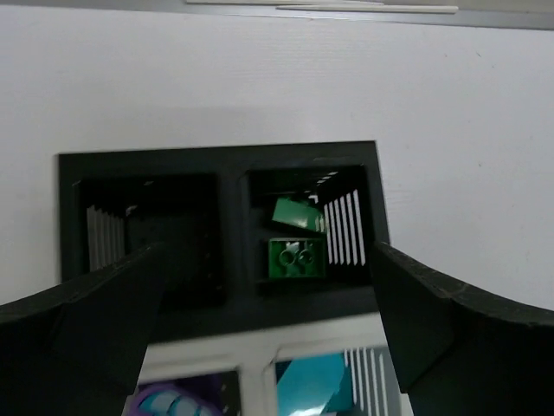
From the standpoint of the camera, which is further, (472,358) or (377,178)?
(377,178)

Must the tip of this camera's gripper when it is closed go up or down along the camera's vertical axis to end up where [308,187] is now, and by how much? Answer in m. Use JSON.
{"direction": "up", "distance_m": 0.037}

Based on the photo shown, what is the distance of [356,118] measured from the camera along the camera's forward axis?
0.361 m

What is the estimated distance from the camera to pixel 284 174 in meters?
0.219

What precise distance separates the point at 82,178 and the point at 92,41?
8.31 inches

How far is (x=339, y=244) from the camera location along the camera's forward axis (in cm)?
26.1

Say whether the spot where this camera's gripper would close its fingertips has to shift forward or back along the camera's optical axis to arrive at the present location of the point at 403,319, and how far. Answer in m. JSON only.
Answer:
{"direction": "back", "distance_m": 0.039}

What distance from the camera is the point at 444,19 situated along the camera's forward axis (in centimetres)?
41.2

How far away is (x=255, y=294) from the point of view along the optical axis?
0.192 meters

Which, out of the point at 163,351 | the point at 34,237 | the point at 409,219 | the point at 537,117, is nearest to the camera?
the point at 163,351

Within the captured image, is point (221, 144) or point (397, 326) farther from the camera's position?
point (221, 144)

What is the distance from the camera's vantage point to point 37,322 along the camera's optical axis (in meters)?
0.071

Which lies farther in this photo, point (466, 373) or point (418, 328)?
point (418, 328)

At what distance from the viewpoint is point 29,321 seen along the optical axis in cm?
7.0

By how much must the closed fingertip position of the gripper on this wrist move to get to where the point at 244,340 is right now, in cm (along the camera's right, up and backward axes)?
(-1.4, -5.4, -3.8)

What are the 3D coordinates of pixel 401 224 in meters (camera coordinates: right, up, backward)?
(0.128, -0.012, -0.355)

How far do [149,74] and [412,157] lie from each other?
28.3 cm

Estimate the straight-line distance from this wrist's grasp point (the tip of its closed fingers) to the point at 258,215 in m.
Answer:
0.155

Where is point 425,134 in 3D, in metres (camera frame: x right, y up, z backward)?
(0.162, 0.087, -0.374)

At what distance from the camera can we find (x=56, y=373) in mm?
77

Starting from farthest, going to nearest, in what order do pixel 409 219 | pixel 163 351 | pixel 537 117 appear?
pixel 537 117 → pixel 409 219 → pixel 163 351

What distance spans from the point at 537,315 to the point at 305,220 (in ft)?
0.704

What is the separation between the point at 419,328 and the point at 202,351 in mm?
125

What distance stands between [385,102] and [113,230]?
0.299m

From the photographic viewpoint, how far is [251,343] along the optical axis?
18.8 cm

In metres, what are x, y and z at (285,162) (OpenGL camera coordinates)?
(0.003, 0.030, -0.204)

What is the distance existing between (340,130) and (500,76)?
223 millimetres
